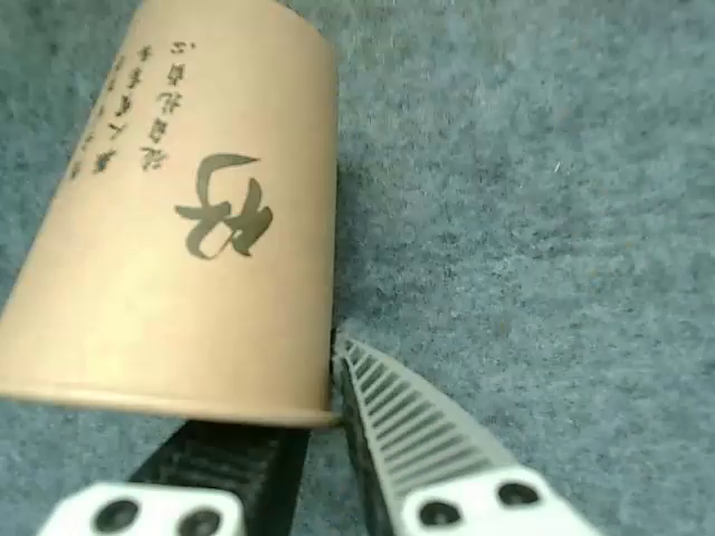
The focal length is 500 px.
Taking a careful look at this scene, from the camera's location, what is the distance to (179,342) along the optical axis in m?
0.085

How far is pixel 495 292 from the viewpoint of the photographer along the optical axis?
6.33 inches

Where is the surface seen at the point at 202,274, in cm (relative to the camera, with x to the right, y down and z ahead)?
(-2.8, 0.1, 9.0)

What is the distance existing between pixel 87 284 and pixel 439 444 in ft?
0.222

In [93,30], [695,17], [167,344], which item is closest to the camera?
[167,344]

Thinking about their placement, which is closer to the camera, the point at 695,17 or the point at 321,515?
the point at 695,17

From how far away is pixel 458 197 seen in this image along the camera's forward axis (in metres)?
0.158

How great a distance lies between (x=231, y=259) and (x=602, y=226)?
0.113m

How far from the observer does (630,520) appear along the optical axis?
16.5cm

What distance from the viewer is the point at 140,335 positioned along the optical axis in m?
0.083

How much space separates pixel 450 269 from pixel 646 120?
0.229 ft

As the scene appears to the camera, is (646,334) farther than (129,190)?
Yes

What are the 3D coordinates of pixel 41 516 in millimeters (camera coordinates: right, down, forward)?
(-135, 106, 214)

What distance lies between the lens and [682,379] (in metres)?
0.155

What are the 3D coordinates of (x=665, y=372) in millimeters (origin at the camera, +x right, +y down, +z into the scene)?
(94, 32, 156)

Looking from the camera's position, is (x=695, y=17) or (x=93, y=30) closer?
(x=695, y=17)

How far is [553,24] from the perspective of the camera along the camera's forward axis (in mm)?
144

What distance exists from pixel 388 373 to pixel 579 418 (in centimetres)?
8.4

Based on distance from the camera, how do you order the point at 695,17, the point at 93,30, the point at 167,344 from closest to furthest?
the point at 167,344
the point at 695,17
the point at 93,30

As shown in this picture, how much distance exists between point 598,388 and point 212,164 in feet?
0.442

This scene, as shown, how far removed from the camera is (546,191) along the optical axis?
0.153 meters

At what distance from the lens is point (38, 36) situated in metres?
0.178
